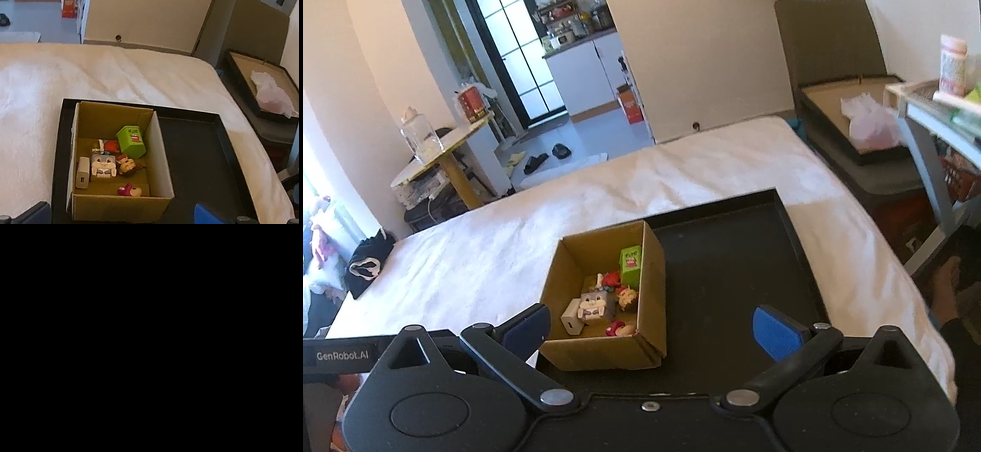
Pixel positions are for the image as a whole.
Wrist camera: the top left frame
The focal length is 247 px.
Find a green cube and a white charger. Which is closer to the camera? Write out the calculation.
Green cube: at (131, 141), depth: about 45.4 cm
White charger: at (83, 176), depth: about 39.8 cm
Depths: 39.8 < 45.4
Closer to the camera: white charger
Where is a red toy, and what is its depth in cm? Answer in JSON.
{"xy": [111, 145], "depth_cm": 46.9}
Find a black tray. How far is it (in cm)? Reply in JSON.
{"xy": [198, 164], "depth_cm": 52.3}
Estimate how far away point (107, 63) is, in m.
0.743
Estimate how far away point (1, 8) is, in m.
2.032
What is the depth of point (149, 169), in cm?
45.6
